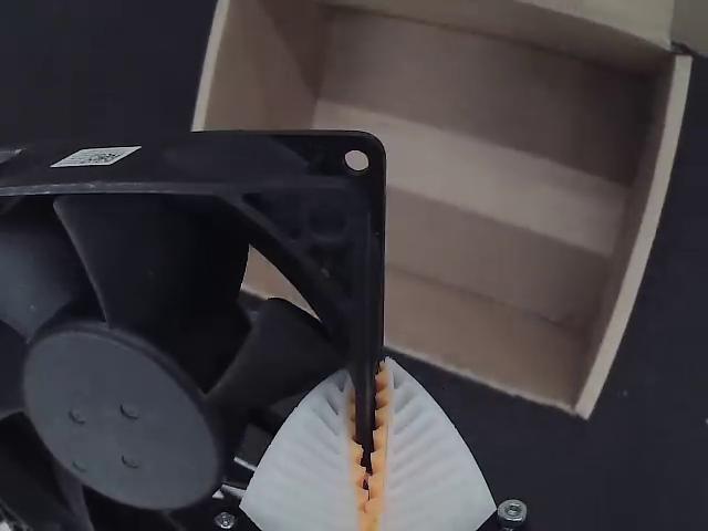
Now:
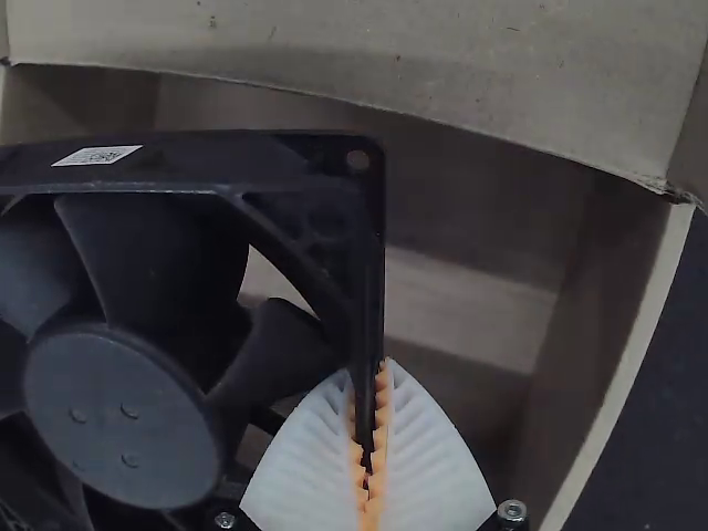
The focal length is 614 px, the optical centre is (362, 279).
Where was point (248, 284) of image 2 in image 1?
[392, 179]
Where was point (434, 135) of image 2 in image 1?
[535, 69]
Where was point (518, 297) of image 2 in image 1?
[598, 190]
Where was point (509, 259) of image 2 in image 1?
[590, 161]
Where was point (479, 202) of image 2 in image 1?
[568, 118]
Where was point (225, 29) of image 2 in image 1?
out of view
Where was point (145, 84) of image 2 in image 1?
[321, 22]
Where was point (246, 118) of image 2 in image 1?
[398, 54]
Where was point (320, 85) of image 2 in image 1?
out of view
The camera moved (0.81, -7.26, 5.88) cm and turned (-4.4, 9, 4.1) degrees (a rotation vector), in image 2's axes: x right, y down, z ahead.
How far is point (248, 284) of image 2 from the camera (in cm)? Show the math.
Same point in image 1: (392, 179)
Lens distortion: small
Corrected for the turn = (392, 179) rotated by (4.4, -9, -4.1) degrees = (286, 131)
Parallax in y = 131 - 284 = -153 px
Pixels from centre = 131 - 279 = -148 px
Depth = (focal length · move down - pixels from centre · move ahead) / parallax = (614 · (-7.26) - (-148) · 5.88) / (-153) = (-4457.64 - (-870.24)) / (-153) = -3587.4 / (-153) = 23.4 cm
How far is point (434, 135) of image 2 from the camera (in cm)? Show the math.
Same point in image 1: (535, 69)
Lens distortion: too large to triangulate
Estimated depth ≈ 19.7 cm
